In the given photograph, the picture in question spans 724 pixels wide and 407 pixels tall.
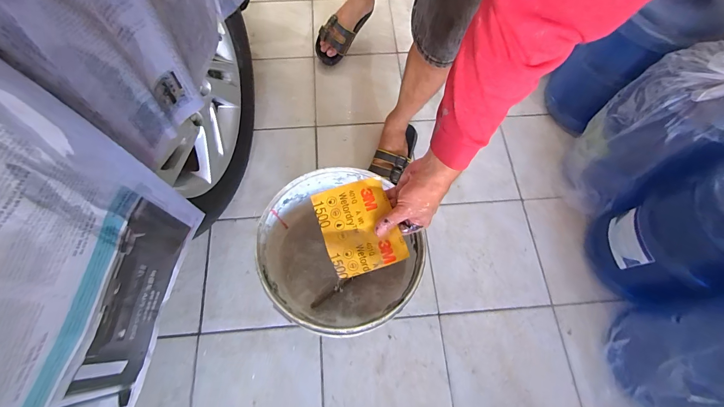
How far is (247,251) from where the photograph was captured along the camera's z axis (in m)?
0.890

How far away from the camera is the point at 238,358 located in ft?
2.524

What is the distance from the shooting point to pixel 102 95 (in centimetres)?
41.6

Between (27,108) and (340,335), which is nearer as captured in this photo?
(27,108)

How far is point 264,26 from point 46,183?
1.146m

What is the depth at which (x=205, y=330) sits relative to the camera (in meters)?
0.793

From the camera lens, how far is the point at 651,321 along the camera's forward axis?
68.4cm

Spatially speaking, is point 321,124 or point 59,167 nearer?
point 59,167

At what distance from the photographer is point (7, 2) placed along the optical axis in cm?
29.8

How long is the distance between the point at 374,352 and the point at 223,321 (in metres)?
0.382

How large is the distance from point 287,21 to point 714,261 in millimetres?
1417

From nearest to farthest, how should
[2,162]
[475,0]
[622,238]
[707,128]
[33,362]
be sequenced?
[2,162], [33,362], [475,0], [707,128], [622,238]

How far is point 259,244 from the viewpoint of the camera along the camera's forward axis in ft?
1.910

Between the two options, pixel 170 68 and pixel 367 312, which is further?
pixel 367 312

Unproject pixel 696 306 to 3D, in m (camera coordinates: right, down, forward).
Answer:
(0.636, 0.196, 0.612)

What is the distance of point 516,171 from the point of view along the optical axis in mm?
997

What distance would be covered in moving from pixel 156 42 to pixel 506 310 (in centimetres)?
93.4

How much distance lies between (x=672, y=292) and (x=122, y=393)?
3.474 ft

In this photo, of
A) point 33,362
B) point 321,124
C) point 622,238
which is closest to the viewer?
point 33,362

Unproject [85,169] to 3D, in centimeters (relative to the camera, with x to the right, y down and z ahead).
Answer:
(-34.3, -4.2, 39.7)

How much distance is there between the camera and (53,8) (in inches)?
13.34

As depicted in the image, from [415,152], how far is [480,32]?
66.7 cm

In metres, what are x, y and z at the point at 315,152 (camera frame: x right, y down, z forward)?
(-0.147, -0.162, 1.019)
